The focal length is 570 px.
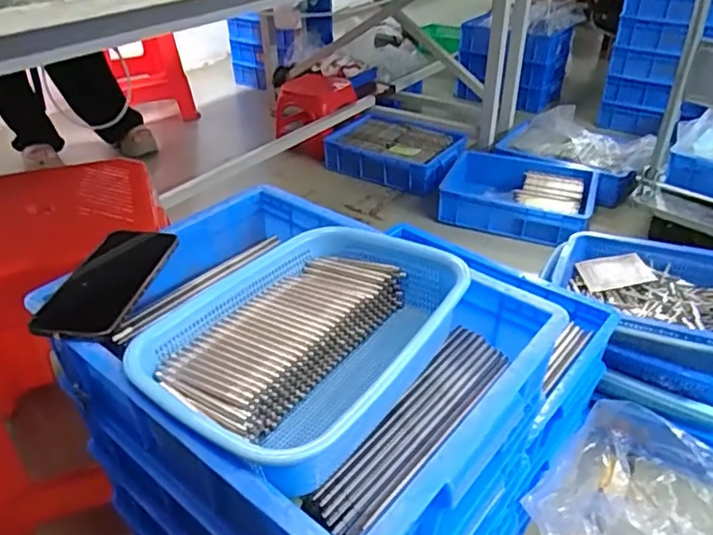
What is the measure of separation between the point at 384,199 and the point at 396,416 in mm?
1294

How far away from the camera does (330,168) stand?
1.823m

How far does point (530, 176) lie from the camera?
5.400 feet

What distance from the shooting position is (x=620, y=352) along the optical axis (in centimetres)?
87.9

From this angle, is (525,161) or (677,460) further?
(525,161)

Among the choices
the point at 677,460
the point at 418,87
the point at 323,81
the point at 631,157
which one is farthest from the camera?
the point at 418,87

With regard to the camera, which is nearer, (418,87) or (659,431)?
(659,431)

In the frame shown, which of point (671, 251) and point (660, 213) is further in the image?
point (660, 213)

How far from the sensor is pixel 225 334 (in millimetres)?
513

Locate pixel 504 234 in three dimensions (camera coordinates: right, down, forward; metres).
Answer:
(0.404, -0.089, 1.550)

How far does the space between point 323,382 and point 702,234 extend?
48.62 inches

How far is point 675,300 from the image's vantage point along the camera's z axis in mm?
938

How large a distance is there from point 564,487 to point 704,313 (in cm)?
36.8

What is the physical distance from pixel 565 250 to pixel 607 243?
0.273 feet

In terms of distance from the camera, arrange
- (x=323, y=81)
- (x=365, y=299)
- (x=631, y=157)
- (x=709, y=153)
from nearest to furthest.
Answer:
(x=365, y=299)
(x=709, y=153)
(x=631, y=157)
(x=323, y=81)

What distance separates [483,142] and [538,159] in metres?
0.213

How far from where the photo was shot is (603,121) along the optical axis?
217.1cm

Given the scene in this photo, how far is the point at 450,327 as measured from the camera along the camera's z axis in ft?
1.844

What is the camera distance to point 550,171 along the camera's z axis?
5.490ft

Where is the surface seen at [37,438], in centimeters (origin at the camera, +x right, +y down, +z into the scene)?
(-57.5, 30.9, 102.5)

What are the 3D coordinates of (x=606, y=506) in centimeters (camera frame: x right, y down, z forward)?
(36.2, 34.6, 82.6)

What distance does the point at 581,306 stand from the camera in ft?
2.803

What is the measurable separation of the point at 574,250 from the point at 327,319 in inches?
26.16
